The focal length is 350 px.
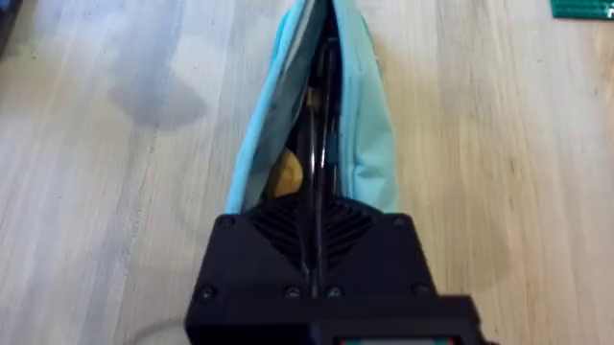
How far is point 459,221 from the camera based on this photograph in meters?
0.261

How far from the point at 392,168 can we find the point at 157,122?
0.194 meters

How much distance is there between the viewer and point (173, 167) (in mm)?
275

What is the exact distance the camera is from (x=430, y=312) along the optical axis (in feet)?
0.333

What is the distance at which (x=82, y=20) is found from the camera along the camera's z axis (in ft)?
1.036

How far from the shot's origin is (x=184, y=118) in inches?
11.31

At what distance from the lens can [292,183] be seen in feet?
0.651

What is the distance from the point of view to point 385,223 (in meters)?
0.152

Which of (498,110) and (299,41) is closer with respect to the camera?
(299,41)

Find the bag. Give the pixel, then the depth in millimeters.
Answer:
(360, 115), 203 millimeters

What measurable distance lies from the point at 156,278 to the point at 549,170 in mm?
306

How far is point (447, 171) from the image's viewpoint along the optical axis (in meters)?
0.273

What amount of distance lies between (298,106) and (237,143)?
0.290 feet

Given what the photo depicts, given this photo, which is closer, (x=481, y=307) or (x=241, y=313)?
(x=241, y=313)

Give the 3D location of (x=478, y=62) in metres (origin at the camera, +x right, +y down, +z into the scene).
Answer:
(0.143, -0.090, 0.300)

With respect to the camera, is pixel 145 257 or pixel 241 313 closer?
pixel 241 313

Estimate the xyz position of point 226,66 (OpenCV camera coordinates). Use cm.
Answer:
(-7.2, -8.7, 30.1)

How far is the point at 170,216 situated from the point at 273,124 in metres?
0.123
